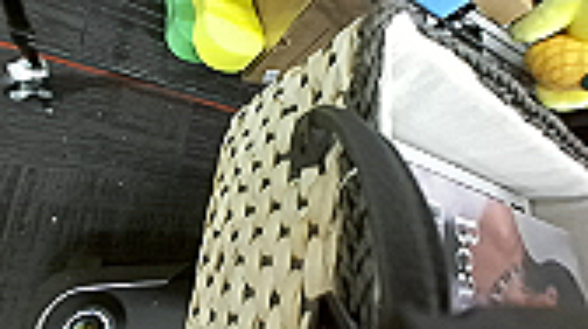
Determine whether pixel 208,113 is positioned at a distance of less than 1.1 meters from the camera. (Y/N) Y
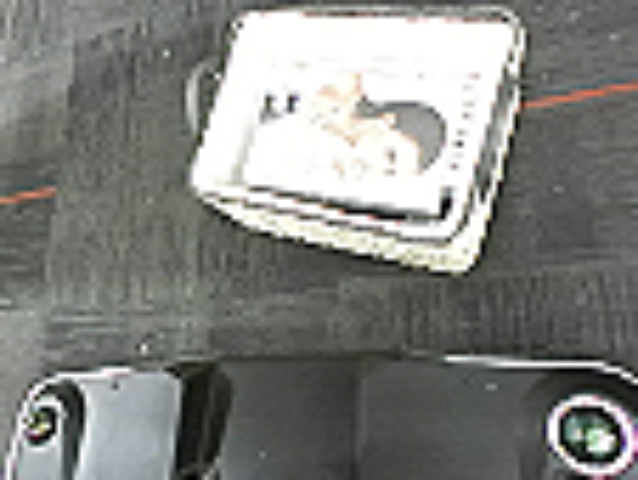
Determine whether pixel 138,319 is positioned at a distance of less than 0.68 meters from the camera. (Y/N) N
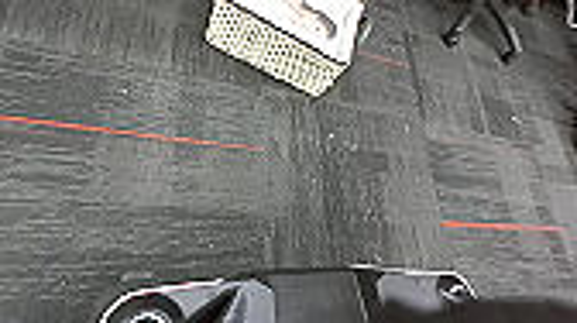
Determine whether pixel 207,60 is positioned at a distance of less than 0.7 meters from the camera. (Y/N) N
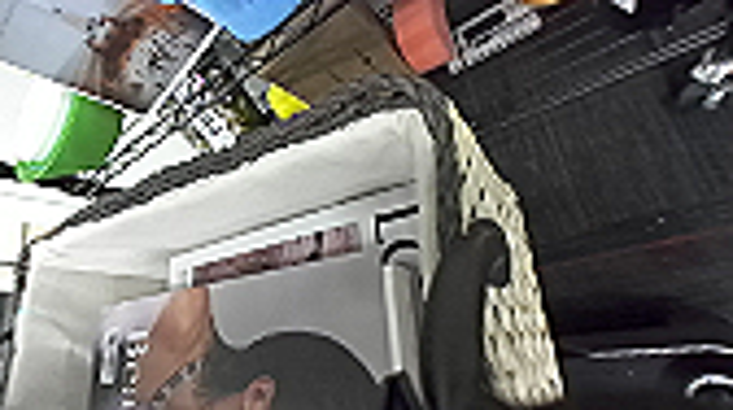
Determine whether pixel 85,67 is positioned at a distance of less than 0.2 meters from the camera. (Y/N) N
